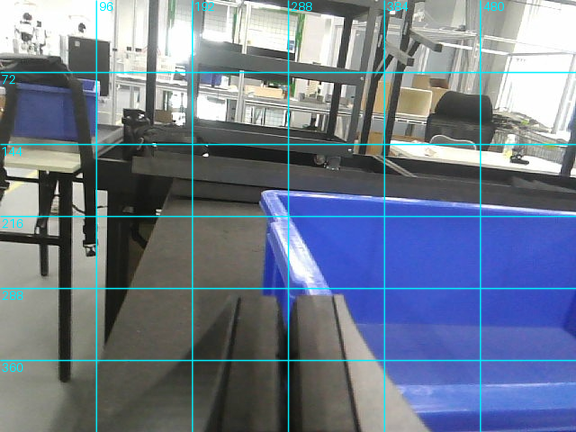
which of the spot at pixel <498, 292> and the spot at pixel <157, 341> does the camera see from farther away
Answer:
the spot at pixel <498, 292>
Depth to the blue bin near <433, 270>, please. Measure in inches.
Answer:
approximately 22.4 inches
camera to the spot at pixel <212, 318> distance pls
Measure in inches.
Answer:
approximately 21.9 inches
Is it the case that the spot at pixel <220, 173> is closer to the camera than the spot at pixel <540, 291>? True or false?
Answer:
false
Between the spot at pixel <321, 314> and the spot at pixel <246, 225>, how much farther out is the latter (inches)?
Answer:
approximately 31.5 inches
